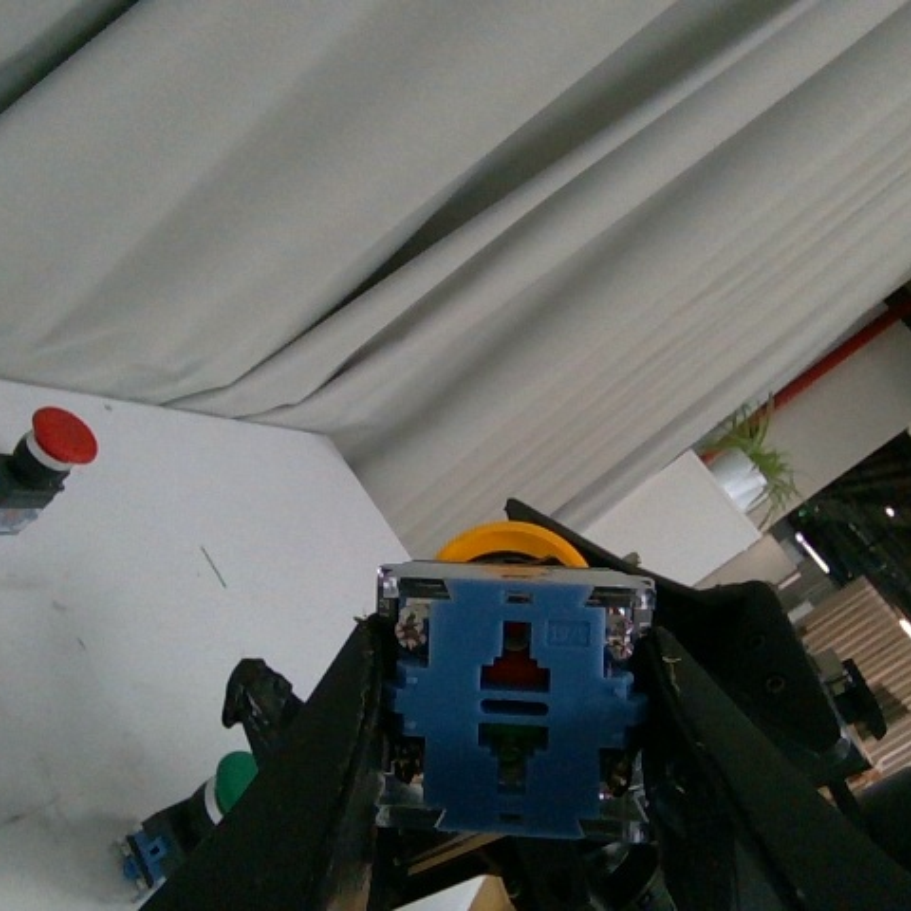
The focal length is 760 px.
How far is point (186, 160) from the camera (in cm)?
40.8
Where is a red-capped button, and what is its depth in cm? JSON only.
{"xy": [67, 441], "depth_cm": 39.7}
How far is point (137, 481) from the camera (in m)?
0.557
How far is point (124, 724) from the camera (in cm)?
40.4
